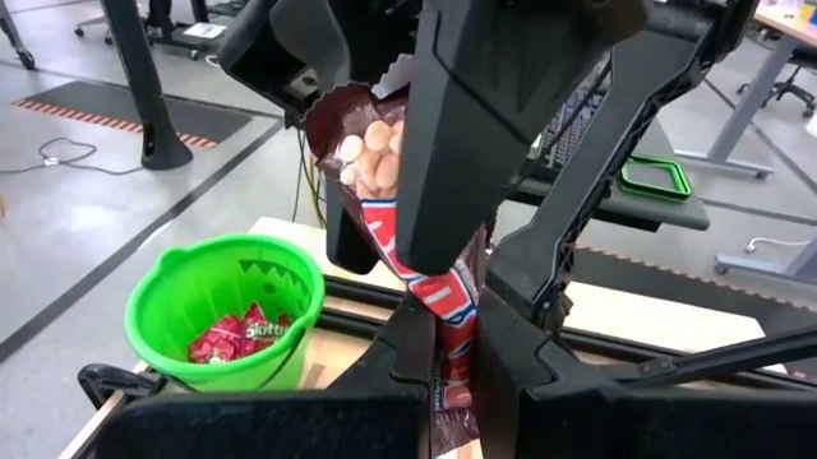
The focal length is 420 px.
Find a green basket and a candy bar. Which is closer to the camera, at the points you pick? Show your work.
Green basket: at (230, 313), depth ~ 46.2 cm
Candy bar: at (434, 287), depth ~ 8.9 cm
Depths: 8.9 < 46.2
Answer: candy bar
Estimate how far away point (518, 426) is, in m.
0.069
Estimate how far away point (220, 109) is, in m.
2.900
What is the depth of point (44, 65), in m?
3.125
